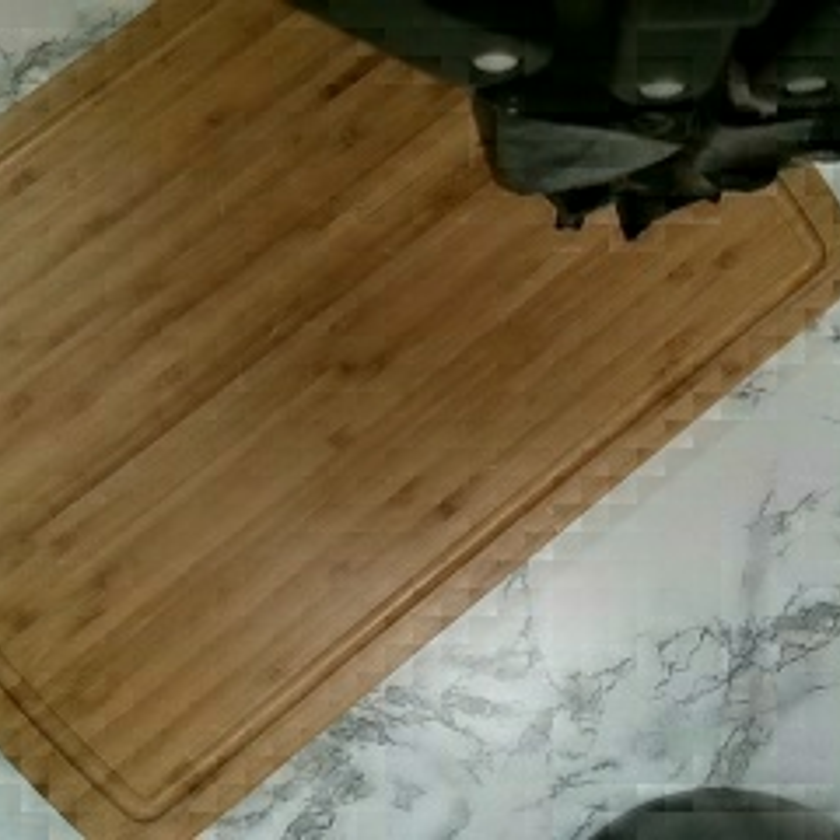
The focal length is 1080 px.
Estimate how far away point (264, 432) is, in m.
0.448
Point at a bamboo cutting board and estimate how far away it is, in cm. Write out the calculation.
Location: (253, 421)
Edge pixels: (76, 64), (503, 575)
Size in the image = √((503 - 76)² + (575 - 64)²) = 666 px
Physical size ≈ 29.1 cm
Distance = focal length × physical size / size in the image = 1080 × 29.1 / 666 = 47.2 cm
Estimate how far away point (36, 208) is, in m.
0.468
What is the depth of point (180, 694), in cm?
43.2
